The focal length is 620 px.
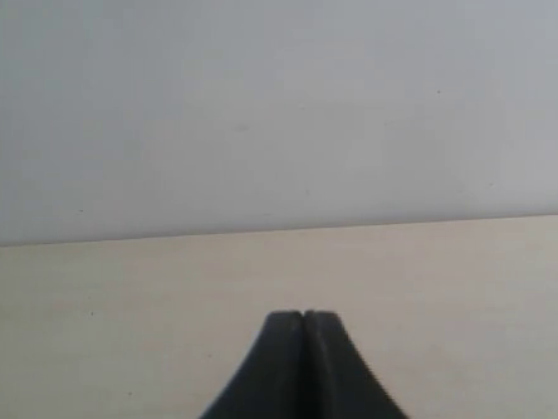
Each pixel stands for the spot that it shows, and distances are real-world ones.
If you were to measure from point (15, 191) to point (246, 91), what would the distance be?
0.261 m

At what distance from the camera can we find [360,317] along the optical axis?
561 mm

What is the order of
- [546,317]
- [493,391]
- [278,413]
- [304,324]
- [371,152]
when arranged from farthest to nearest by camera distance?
[371,152]
[546,317]
[493,391]
[304,324]
[278,413]

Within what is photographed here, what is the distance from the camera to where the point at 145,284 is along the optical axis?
601mm

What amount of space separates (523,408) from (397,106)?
364mm

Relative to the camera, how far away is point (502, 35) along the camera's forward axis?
691 mm

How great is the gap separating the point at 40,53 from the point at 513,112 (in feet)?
1.742

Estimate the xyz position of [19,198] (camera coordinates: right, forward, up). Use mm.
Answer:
(-270, 660, 12)

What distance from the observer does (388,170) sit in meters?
0.740

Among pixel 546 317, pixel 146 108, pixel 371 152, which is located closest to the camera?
pixel 546 317

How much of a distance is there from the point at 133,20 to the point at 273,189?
23.7 cm

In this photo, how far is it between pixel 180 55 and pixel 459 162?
0.361m

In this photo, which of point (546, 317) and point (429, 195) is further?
point (429, 195)

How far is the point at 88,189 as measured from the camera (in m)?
0.671

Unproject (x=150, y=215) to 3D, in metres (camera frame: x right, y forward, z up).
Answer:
(-0.144, 0.700, -0.007)

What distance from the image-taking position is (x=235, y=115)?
2.194 ft

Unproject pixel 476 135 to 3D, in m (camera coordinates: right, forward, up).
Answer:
(0.241, 0.744, 0.090)

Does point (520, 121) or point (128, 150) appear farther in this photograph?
point (520, 121)

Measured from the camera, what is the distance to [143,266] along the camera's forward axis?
63.6 cm

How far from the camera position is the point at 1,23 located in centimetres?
58.2

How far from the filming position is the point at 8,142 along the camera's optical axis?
0.632 metres

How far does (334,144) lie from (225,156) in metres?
0.127
